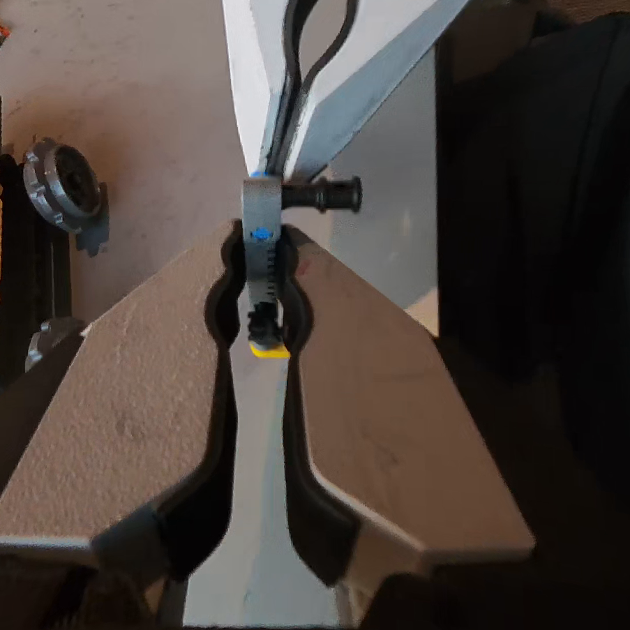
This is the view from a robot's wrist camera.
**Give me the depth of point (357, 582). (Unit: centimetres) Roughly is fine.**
The depth is 7 centimetres.

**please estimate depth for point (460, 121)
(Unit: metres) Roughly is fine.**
Roughly 0.31 metres.

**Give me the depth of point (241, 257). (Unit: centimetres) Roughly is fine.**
About 13 centimetres.

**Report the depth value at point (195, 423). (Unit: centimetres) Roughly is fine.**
Roughly 8 centimetres from the viewpoint.

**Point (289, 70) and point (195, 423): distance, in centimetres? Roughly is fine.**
Estimated: 8 centimetres.

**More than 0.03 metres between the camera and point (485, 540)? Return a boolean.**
True

